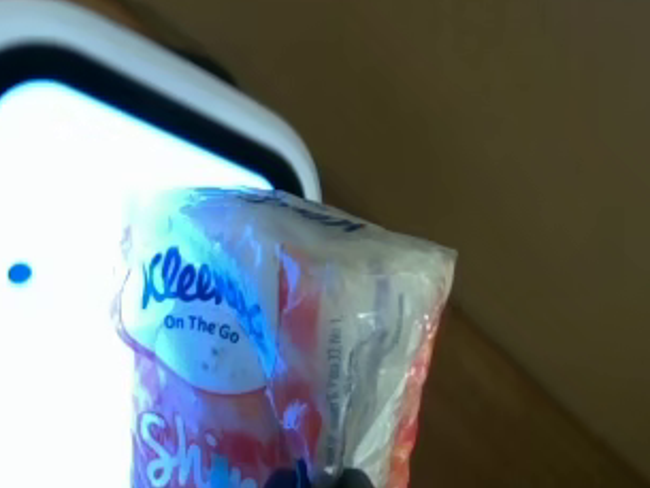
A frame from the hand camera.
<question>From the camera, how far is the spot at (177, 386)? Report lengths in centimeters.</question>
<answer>10.6 centimeters</answer>
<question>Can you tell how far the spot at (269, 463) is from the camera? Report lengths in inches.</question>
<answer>3.8 inches</answer>
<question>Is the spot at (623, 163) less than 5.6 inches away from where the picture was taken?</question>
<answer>No</answer>
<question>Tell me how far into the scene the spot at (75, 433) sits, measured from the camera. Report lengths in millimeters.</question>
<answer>126 millimeters</answer>
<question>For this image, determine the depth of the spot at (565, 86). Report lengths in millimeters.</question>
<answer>205 millimeters</answer>
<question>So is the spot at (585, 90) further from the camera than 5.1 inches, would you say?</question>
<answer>Yes</answer>
